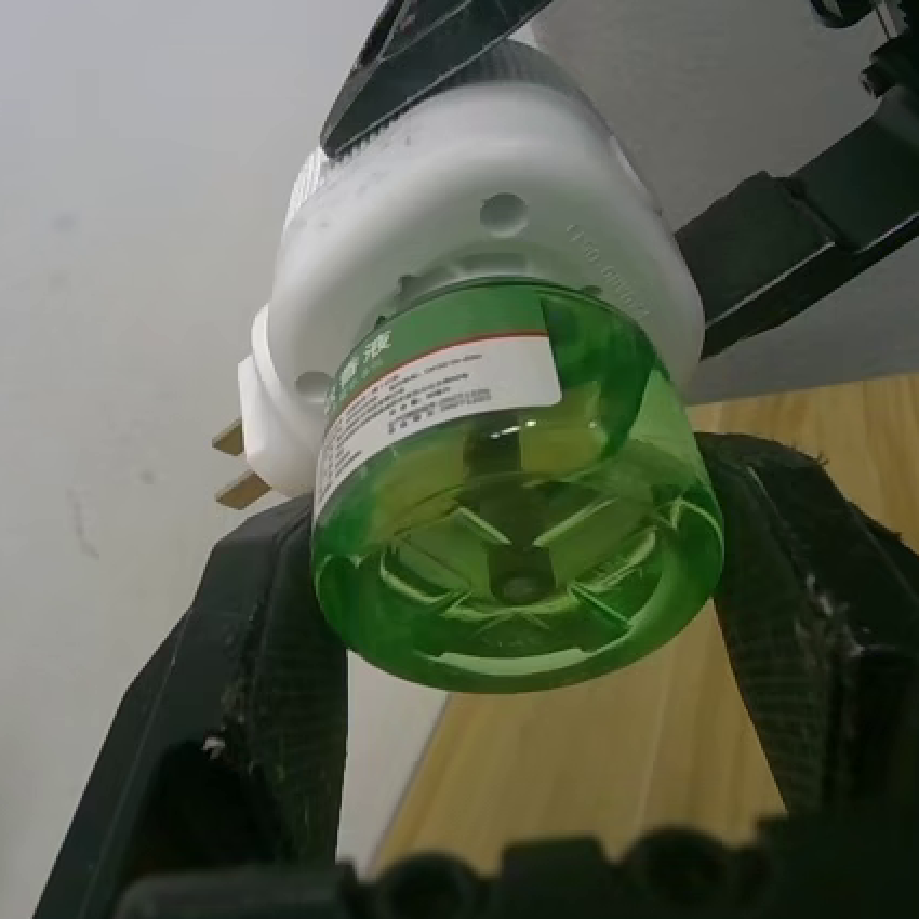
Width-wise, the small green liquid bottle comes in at 0.037 m.
